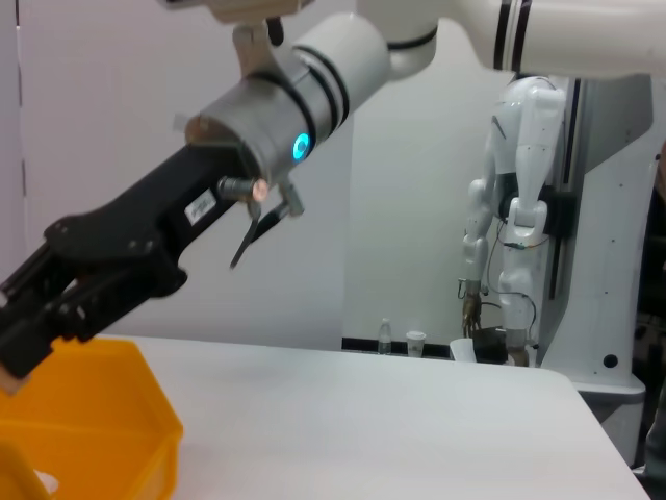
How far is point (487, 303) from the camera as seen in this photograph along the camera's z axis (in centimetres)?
238.4

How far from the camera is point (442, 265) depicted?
2.73 m

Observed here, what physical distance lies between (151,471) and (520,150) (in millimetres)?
1601

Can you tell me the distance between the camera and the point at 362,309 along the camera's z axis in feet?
9.26

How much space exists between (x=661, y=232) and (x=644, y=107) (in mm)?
814

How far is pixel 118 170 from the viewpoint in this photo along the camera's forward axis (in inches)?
30.57

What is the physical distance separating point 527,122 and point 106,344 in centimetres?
157.9

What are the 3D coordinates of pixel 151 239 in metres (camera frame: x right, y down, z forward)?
(-0.085, -0.007, 0.310)

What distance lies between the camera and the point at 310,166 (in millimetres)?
773

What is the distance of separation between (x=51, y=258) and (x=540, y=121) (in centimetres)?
163.6

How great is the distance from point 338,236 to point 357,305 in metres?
2.05

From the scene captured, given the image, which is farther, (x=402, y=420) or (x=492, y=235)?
(x=492, y=235)

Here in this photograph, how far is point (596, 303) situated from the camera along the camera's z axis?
191.8cm

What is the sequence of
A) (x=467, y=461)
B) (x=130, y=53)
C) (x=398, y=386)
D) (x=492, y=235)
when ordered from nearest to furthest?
(x=467, y=461) < (x=398, y=386) < (x=130, y=53) < (x=492, y=235)

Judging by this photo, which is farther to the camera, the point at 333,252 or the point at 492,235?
the point at 492,235

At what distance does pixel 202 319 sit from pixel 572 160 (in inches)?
56.35

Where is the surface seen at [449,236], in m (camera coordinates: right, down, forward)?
(0.526, -0.067, 2.701)

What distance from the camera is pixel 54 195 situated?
781 mm

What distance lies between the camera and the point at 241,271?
802 millimetres

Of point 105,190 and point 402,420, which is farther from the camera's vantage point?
point 105,190

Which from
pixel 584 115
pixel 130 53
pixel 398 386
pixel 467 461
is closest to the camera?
pixel 467 461

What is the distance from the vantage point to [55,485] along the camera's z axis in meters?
0.39

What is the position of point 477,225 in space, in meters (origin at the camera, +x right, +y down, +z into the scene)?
(0.536, -0.096, 2.246)
